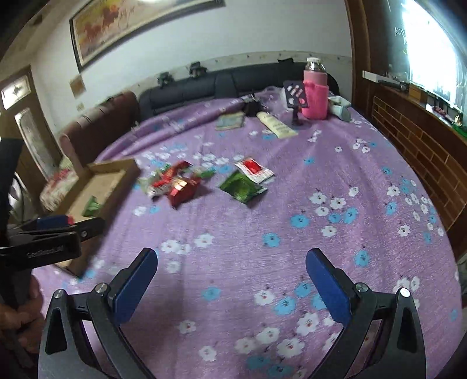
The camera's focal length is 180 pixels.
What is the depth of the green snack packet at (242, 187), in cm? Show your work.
Real size ≈ 3.8 cm
Endpoints: (236, 199), (249, 178)
Size in the image = √((249 - 236)² + (199 - 178)²) = 25 px
Depth = focal length × real size / size in the image = 180 × 3.8 / 25 = 27.4 cm
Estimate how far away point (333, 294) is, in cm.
6.8
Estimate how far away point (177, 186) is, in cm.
28.6
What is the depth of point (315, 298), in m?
0.15
